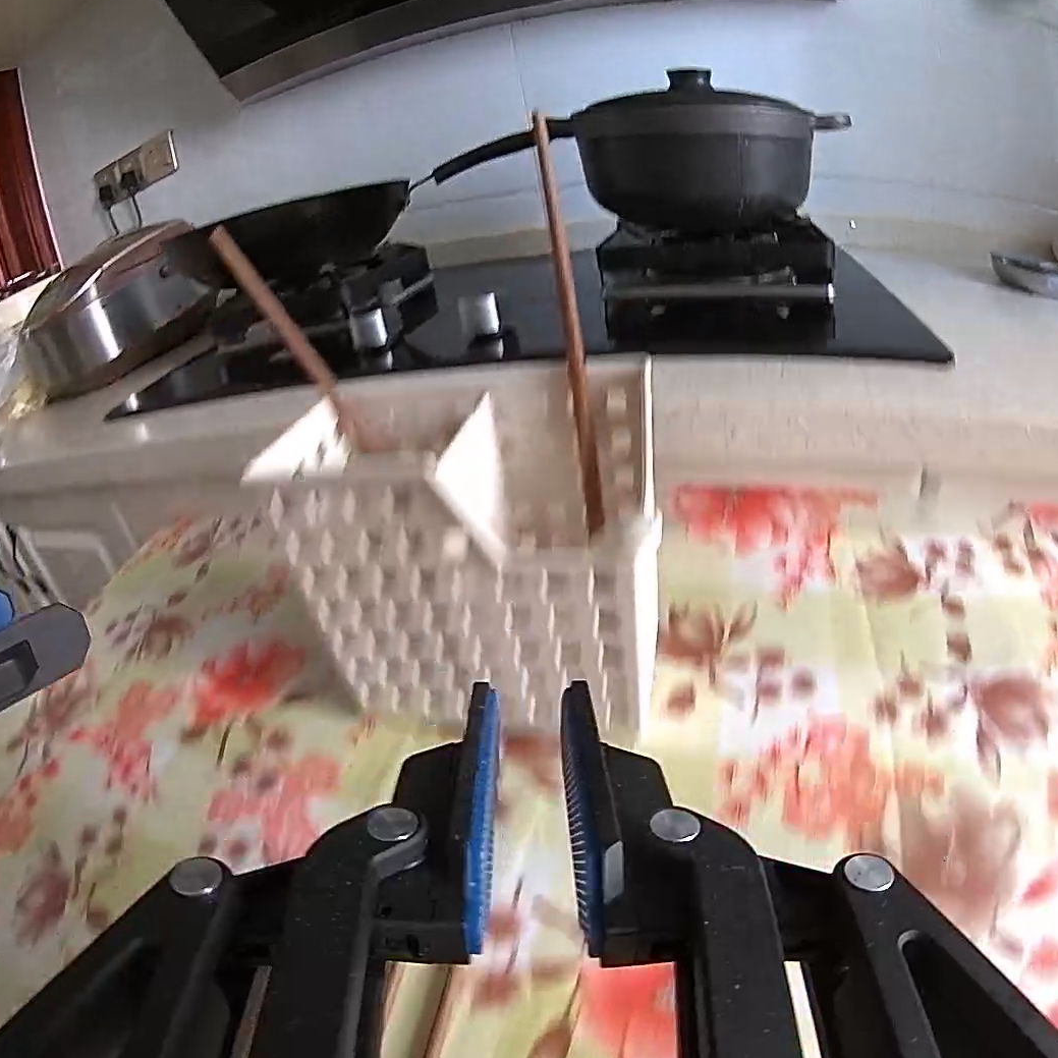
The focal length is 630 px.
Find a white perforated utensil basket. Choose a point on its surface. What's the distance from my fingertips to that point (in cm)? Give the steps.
Where the fingertips would meet: pixel (526, 726), depth ≈ 12.9 cm
White perforated utensil basket: pixel (446, 565), depth ≈ 22.9 cm
Ahead = object depth − fingertip depth = 22.9 − 12.9 = 10.0 cm
Right of the fingertips ≈ -2.8 cm
Down from the fingertips ≈ -3.2 cm
Straight-line distance = √(ahead² + right² + down²) = √(10.0² + (-2.8)² + (-3.2)²) = 10.9 cm
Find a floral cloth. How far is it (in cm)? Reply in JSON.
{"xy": [978, 708], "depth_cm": 23.9}
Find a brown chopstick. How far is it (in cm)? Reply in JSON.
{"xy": [588, 446], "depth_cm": 25.8}
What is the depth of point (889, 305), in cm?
42.7
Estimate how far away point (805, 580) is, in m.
0.339
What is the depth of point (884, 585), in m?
0.322
